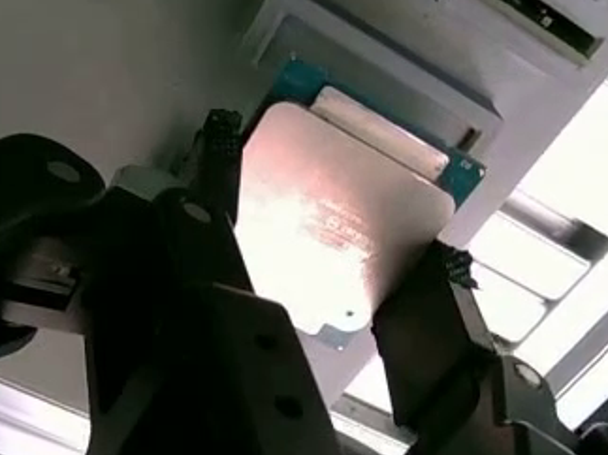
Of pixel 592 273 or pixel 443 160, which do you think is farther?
pixel 592 273

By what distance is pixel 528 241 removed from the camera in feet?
0.652

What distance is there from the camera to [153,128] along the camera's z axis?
174 millimetres

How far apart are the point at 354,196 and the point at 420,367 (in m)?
0.034

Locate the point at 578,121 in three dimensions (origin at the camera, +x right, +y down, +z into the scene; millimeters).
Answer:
(65, -25, 183)

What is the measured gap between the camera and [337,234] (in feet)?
0.481

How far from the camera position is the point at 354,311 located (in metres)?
0.156

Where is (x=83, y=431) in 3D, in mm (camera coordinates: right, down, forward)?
(-70, 65, 230)

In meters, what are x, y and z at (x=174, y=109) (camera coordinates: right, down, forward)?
(-0.030, -0.027, 0.172)

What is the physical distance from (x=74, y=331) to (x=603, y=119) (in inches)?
5.36

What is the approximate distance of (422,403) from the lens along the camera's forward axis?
0.130m

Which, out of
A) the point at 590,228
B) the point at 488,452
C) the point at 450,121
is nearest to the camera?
the point at 488,452

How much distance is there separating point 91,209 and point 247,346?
0.037 meters

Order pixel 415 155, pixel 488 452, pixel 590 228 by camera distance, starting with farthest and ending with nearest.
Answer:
pixel 590 228, pixel 415 155, pixel 488 452

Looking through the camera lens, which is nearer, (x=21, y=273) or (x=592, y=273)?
(x=21, y=273)

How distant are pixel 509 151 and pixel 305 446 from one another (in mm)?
121

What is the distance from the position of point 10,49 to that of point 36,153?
0.229 ft

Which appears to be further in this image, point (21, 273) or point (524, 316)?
point (524, 316)

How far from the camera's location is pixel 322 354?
8.06 inches

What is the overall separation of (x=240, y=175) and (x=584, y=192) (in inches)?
4.07

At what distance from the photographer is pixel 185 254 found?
0.323 feet

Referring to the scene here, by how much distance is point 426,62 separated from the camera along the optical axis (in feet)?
0.541

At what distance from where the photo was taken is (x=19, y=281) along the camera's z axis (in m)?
0.101
